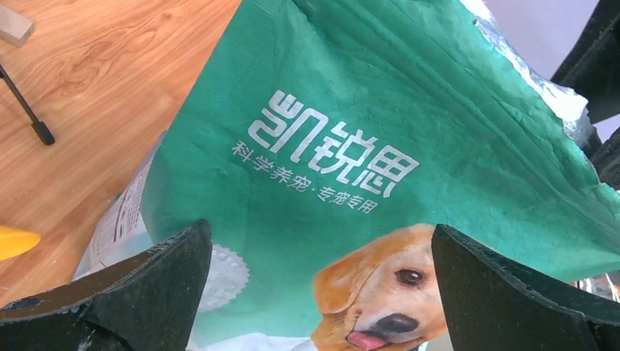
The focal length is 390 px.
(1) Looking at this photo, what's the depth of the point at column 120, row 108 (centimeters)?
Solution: The point at column 120, row 108 sits about 41.0 centimeters away.
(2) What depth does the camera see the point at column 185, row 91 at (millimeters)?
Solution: Around 457 millimeters.
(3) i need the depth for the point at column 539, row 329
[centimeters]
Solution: 7.4 centimeters from the camera.
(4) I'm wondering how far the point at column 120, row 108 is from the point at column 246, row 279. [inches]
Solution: Estimated: 12.3 inches.
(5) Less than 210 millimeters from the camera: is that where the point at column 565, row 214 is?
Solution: yes
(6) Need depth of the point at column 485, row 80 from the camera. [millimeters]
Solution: I'd say 94 millimeters.
